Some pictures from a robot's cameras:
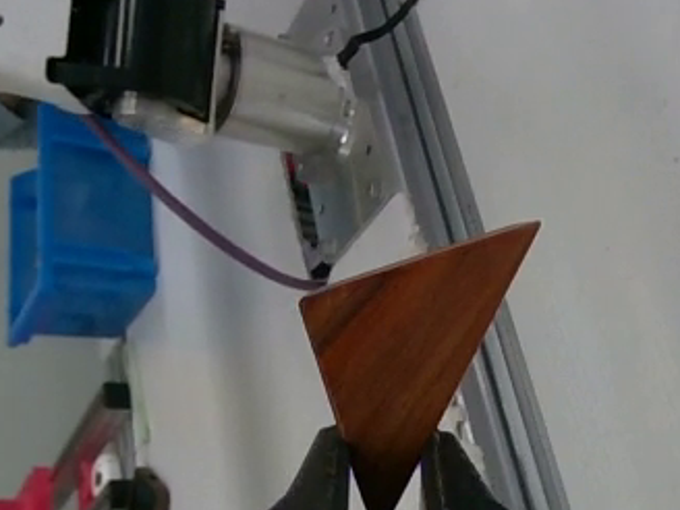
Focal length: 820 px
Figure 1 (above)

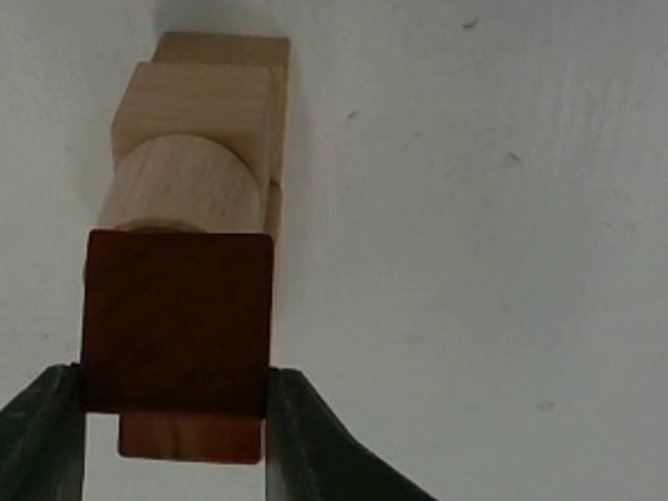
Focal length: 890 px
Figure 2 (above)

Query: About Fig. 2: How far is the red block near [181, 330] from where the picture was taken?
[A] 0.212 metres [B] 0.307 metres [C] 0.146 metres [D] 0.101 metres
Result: [C] 0.146 metres
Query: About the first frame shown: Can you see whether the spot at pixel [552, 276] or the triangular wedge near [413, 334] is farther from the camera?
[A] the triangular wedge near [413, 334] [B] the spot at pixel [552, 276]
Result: [B] the spot at pixel [552, 276]
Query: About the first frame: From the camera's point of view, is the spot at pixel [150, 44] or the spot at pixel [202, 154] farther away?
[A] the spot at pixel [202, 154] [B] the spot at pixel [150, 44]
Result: [A] the spot at pixel [202, 154]
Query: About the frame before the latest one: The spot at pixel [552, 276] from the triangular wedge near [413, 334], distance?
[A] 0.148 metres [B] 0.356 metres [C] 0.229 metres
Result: [C] 0.229 metres
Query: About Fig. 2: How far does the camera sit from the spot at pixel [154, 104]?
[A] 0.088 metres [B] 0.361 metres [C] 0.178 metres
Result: [C] 0.178 metres
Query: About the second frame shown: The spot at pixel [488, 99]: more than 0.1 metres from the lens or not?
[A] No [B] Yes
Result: [B] Yes
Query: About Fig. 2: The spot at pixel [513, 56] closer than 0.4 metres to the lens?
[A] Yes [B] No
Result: [A] Yes
